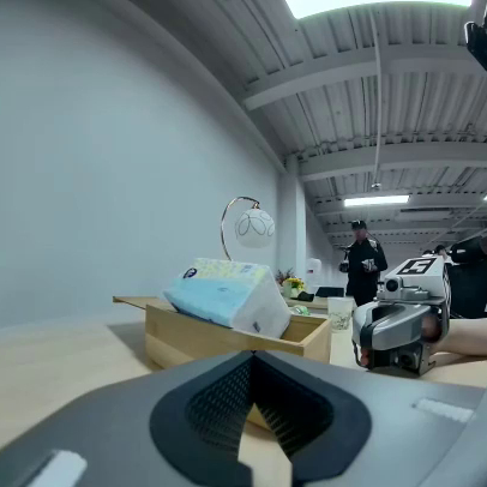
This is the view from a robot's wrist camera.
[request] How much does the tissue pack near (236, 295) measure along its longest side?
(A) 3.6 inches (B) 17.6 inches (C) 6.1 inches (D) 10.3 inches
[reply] (C)
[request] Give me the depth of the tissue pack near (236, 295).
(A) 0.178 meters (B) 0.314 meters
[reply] (A)
